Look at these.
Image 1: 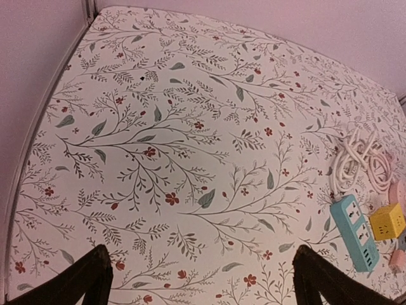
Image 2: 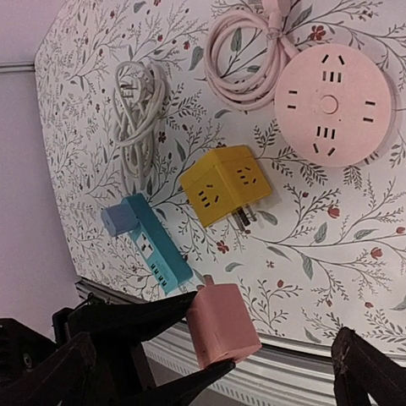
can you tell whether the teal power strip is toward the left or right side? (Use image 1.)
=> Right.
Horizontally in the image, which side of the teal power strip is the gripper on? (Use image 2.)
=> Right.
